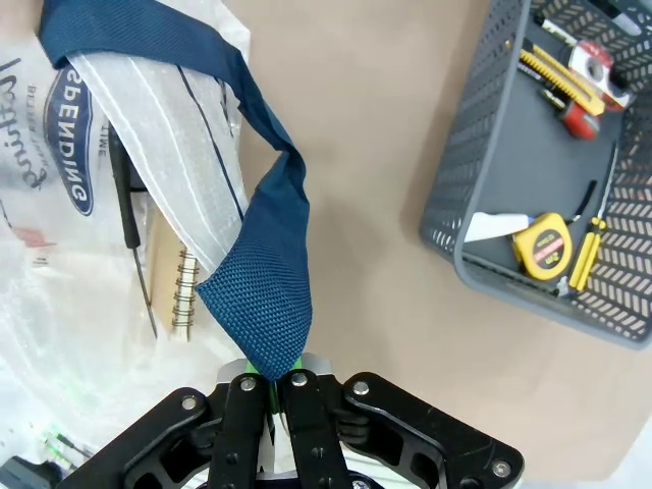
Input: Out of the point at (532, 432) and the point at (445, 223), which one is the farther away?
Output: point at (532, 432)
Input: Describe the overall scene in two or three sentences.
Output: A black gripper reaches in from the bottom of the view, holding a blue fabric strap attached to a whitish bag. To the right, a grey plastic container holding assorted hand tools sits on a plain tan surface. Clear plastic with printed lettering lies on the left, near a spiral-bound notebook.
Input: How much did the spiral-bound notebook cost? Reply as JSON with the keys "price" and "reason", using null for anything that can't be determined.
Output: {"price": null, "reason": "The photo does not show what the notebook cost."}
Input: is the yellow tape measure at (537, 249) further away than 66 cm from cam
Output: nope
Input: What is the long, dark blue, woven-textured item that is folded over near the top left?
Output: It is a fabric strap.
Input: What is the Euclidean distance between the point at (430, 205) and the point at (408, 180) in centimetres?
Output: 3.5
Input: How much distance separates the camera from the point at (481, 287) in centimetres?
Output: 21.3
